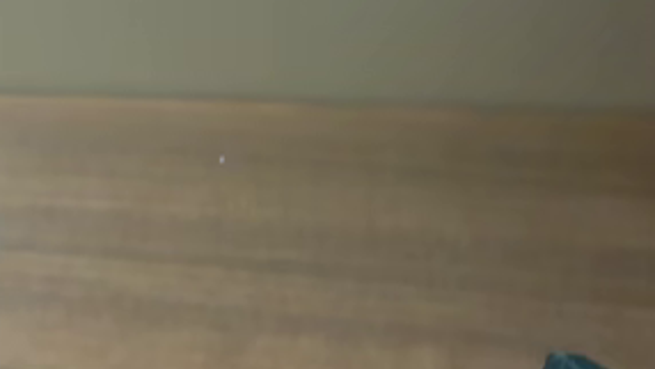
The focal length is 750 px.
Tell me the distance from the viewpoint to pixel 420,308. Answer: Somewhere near 41.7 cm.
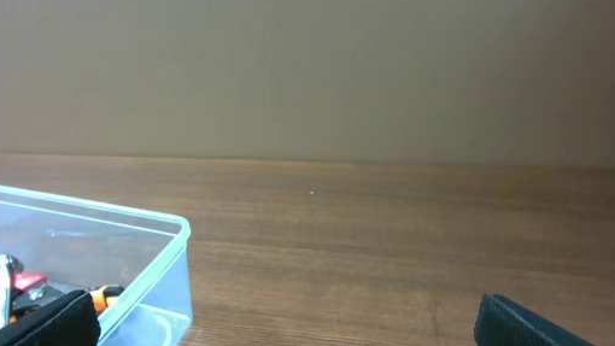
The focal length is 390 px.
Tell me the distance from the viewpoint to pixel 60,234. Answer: Somewhere near 37.4 cm.
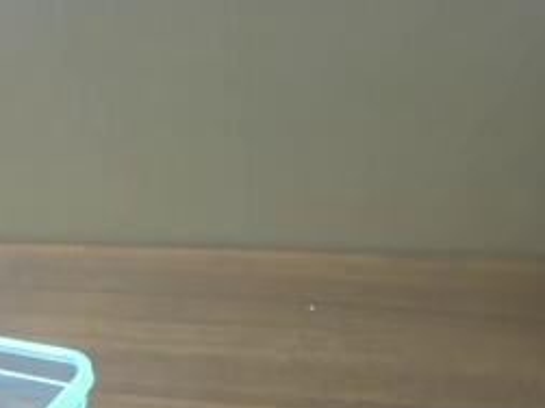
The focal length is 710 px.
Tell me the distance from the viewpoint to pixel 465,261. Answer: Somewhere near 61.4 cm.
